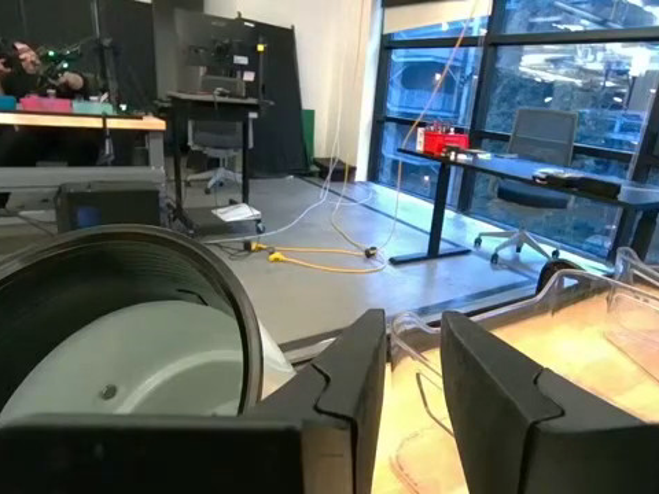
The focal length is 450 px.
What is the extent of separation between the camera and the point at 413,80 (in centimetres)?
482.5

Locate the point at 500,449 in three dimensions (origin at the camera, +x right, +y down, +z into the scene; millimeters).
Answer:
(26, 31, 66)

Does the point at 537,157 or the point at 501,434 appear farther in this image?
the point at 537,157

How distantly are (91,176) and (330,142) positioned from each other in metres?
3.475

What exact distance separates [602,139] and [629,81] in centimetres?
45.1

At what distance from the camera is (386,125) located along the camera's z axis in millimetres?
5231

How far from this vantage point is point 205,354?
17.8 cm

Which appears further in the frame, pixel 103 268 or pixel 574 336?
pixel 574 336

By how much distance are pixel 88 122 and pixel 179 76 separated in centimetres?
79.9

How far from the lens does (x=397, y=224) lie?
13.287 ft

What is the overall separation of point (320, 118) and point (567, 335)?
17.474 feet

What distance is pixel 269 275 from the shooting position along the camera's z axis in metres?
2.784

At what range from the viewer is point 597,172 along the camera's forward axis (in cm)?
341.9

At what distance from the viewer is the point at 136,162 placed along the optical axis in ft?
8.916

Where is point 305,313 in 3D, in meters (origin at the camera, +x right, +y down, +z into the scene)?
(-0.120, 0.349, 2.346)

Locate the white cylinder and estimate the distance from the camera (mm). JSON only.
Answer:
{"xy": [105, 371], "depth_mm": 168}

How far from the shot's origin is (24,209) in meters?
2.888

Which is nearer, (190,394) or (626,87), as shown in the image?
(190,394)
